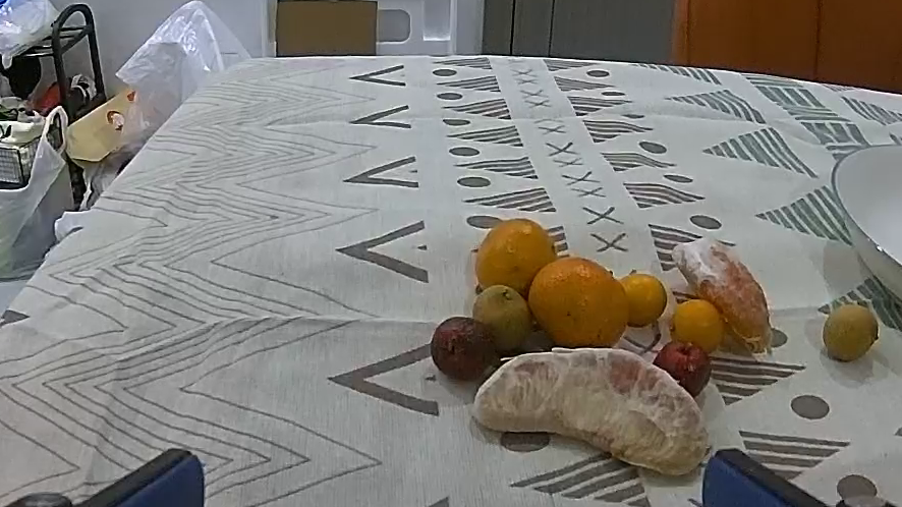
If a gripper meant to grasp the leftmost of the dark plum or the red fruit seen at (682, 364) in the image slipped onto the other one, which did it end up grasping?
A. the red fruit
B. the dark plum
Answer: A.
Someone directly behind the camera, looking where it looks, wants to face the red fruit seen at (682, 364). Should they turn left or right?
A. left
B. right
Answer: B.
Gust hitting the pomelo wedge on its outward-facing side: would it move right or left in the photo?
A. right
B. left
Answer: B.
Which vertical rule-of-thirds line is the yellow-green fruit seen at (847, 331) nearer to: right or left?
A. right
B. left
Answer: A.
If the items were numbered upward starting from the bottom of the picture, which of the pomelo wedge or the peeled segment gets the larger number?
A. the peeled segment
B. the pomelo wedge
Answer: A.
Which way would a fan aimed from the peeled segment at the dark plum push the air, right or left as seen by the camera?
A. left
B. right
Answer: A.
